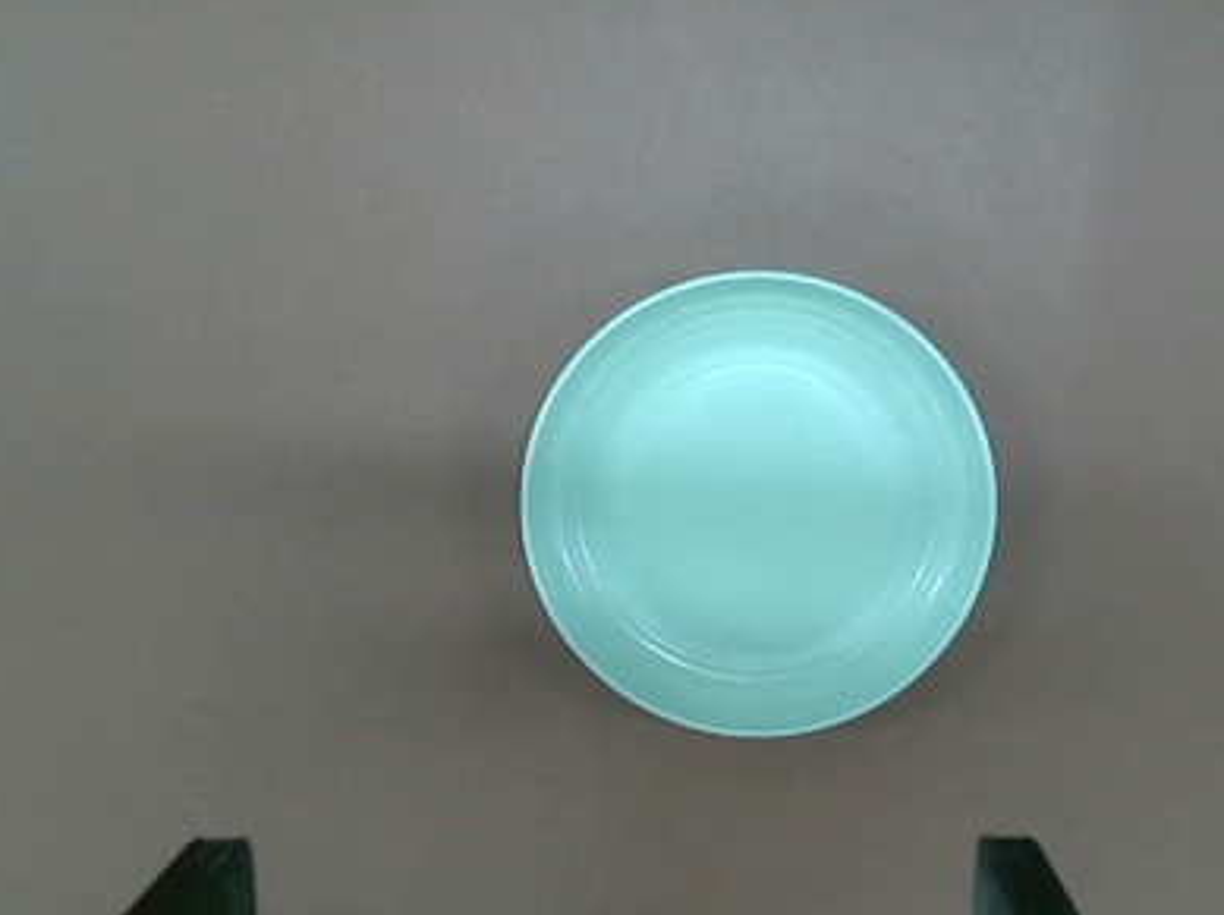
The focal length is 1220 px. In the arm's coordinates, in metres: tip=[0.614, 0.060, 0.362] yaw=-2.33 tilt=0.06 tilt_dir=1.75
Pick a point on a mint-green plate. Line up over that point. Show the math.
Mint-green plate: pixel (759, 466)
Going straight down, the gripper lands at: (701, 433)
Offset right in the picture: about 0.025 m
Offset up in the picture: about -0.015 m
Picture right, in the arm's axes = (cos(yaw), sin(yaw)) = (cos(-2.33), sin(-2.33)) = (-0.688, -0.725)
Picture up, in the arm's axes = (-sin(yaw), cos(yaw)) = (0.725, -0.688)
Move = offset right * picture right + offset up * picture up = 0.025 * (-0.688, -0.725) + (-0.015) * (0.725, -0.688) = (-0.028, -0.008) m
Goal = tip + move = (0.614, 0.060) + (-0.028, -0.008) = (0.586, 0.052) m
Distance to move = sqrt((-0.028)^2 + (-0.008)^2) = 0.029 m
Lined up before the move (within 0.02 m)? 0.029 >= 0.02, so no
